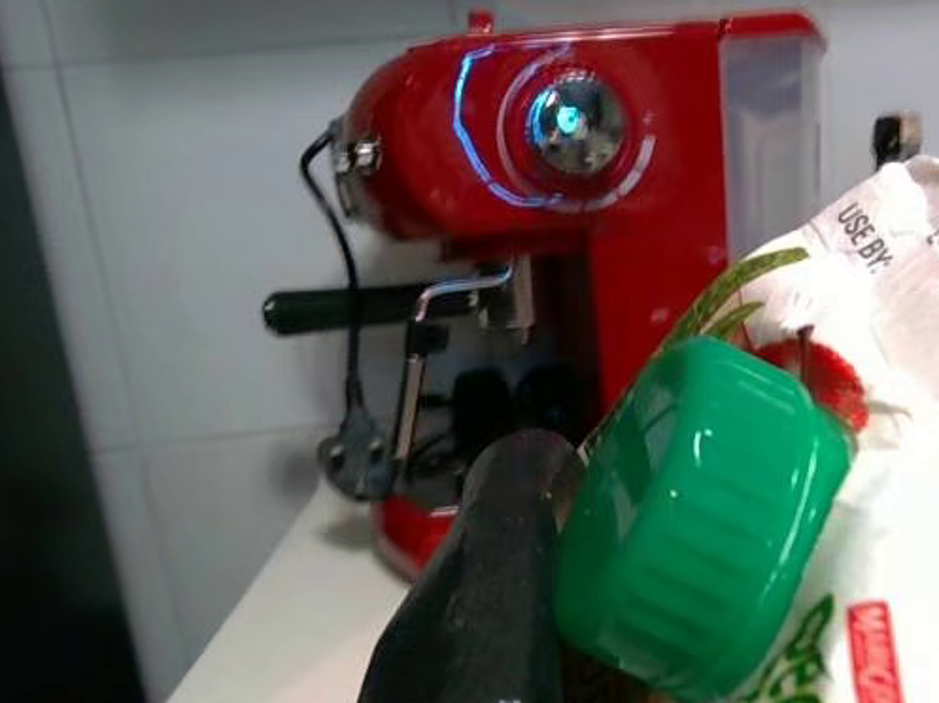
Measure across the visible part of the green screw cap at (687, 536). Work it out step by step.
True size ≈ 2.8 cm
Edges: (622, 668), (773, 365)
Size in pixels = √((773 − 622)² + (668 − 365)²) = 339 px
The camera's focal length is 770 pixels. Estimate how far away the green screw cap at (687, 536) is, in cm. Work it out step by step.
Distance from the camera = focal length × true size / size in pixels = 770 × 2.8 / 339 = 6.4 cm
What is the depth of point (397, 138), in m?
0.360
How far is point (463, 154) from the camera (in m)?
0.360
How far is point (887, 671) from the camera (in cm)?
6.5
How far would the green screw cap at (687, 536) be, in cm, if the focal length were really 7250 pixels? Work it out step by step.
Distance from the camera = focal length × true size / size in pixels = 7250 × 2.8 / 339 = 59.9 cm
